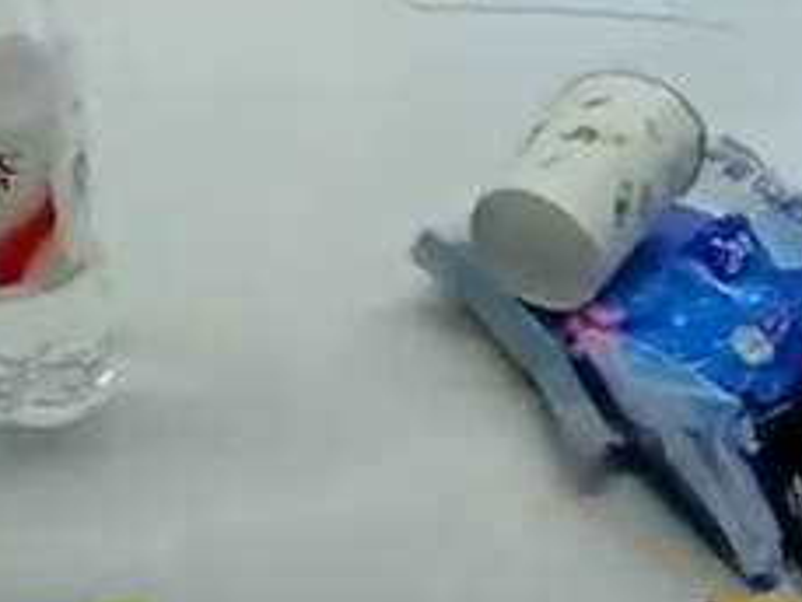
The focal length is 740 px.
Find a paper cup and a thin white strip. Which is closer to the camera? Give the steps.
Paper cup: pixel (579, 183), depth ≈ 23.6 cm
Thin white strip: pixel (562, 8), depth ≈ 53.3 cm
Depths: 23.6 < 53.3
Answer: paper cup
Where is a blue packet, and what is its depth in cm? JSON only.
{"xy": [719, 316], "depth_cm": 26.9}
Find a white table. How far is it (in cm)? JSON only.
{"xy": [341, 159], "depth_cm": 33.8}
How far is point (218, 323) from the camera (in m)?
0.252
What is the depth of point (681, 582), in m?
0.204
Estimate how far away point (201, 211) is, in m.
0.295
